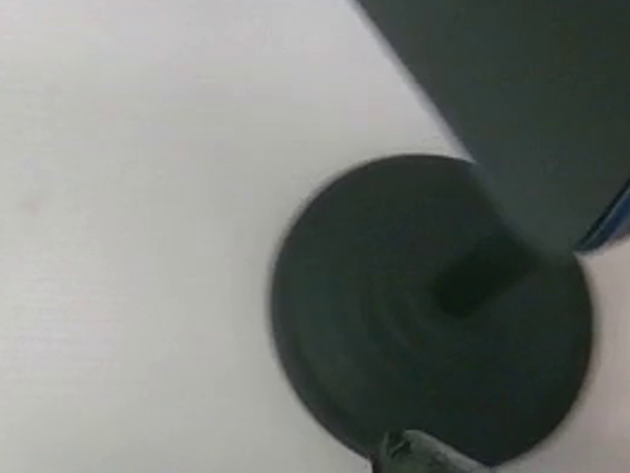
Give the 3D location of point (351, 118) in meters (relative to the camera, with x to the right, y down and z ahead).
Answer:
(0.011, -0.042, 0.393)

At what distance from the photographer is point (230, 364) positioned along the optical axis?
1.124ft

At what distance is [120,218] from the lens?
35.1 cm

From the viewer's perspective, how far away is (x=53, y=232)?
0.34 metres

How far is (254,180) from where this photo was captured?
37.2 cm

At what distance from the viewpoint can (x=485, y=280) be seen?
32.6cm

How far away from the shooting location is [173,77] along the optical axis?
0.38m

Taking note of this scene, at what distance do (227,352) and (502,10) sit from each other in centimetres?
23.0

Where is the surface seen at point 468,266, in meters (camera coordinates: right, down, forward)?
(0.045, 0.010, 0.333)

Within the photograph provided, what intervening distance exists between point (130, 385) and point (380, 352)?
8.1 centimetres

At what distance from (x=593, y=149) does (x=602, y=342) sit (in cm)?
27.5

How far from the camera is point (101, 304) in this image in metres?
0.34

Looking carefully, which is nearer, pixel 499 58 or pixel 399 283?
pixel 499 58

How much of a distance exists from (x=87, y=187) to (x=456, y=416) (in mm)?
144

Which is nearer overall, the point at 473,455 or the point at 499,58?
the point at 499,58

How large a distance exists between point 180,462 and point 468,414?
0.306 feet

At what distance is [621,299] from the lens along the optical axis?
0.40 meters

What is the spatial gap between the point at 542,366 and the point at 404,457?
0.734ft

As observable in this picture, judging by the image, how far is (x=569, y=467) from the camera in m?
0.36

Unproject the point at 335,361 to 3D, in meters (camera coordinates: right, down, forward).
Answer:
(0.005, 0.040, 0.338)

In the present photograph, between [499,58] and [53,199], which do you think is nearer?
[499,58]
